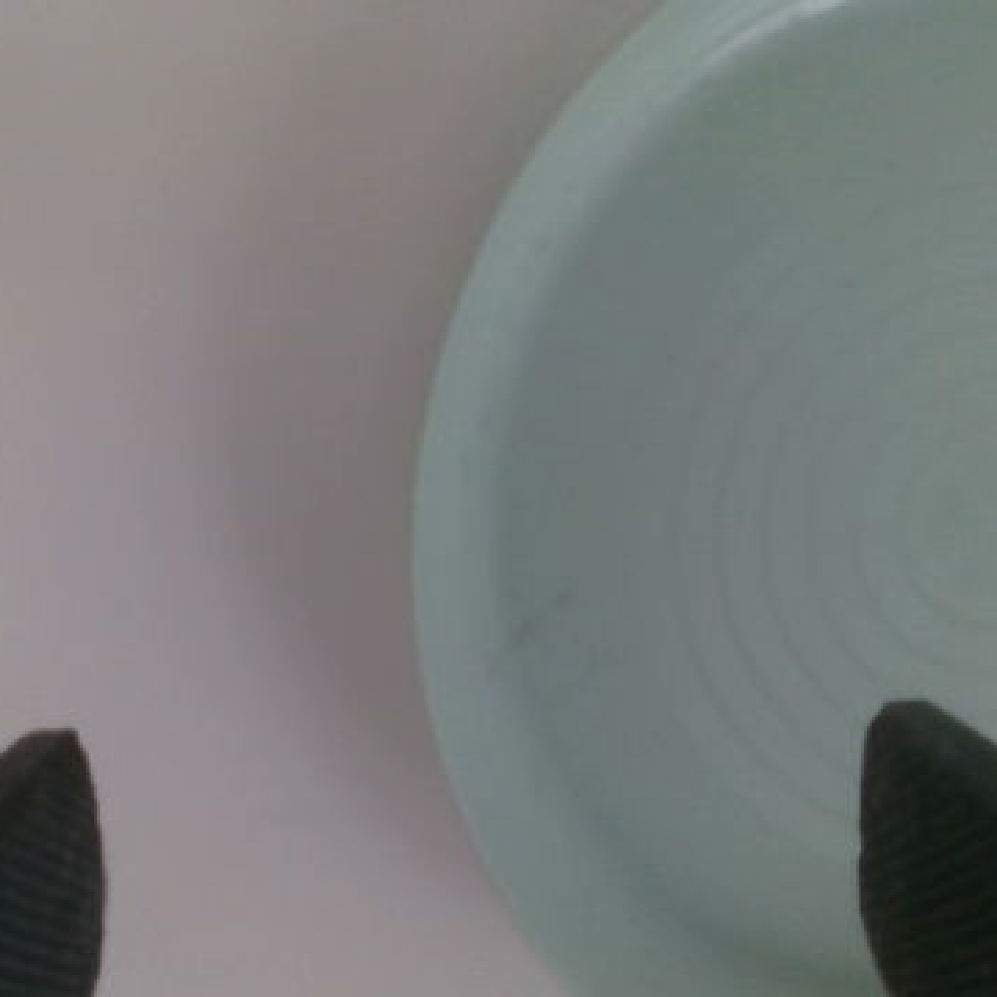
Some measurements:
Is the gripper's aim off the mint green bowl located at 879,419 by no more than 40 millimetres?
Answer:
no
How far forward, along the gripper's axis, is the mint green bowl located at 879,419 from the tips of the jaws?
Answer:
7.9 centimetres
